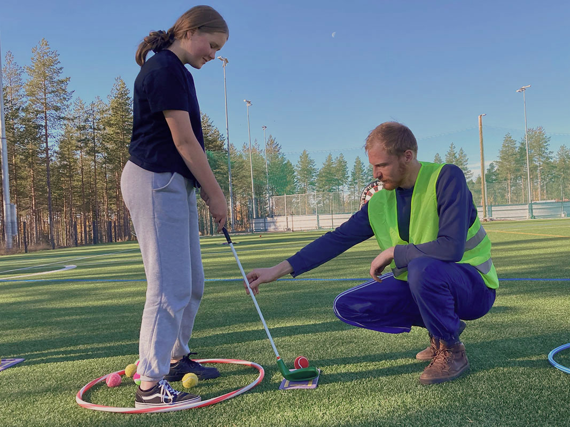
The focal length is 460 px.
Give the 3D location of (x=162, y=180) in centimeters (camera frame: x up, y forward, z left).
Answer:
(17, 229, 61)

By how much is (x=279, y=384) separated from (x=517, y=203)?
52.5 meters

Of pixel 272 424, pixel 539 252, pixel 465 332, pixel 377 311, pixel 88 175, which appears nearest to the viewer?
pixel 272 424

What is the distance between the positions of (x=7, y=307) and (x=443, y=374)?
535cm

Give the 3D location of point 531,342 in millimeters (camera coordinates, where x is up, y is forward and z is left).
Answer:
(-809, 2871, -1537)

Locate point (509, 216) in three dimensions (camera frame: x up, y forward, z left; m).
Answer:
(-0.33, 43.51, -21.28)

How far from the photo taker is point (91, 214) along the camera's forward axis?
45220 mm

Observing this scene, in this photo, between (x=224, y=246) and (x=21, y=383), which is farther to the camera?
(x=224, y=246)

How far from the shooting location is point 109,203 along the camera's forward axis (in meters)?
47.8

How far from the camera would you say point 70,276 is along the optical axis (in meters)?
9.13

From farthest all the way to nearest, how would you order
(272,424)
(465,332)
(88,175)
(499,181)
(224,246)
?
1. (499,181)
2. (88,175)
3. (224,246)
4. (465,332)
5. (272,424)

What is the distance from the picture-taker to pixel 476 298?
248 cm

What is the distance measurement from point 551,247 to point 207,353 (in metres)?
9.05

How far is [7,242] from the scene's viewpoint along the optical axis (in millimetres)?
22972

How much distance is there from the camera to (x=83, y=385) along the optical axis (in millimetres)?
2581

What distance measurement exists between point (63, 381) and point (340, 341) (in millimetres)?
1763

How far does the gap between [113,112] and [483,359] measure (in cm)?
4362

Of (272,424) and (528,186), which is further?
(528,186)

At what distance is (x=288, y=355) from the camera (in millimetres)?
2910

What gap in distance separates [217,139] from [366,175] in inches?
826

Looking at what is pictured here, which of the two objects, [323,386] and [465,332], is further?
[465,332]

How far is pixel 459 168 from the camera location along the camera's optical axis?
2.46m

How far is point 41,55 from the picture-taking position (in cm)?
3329
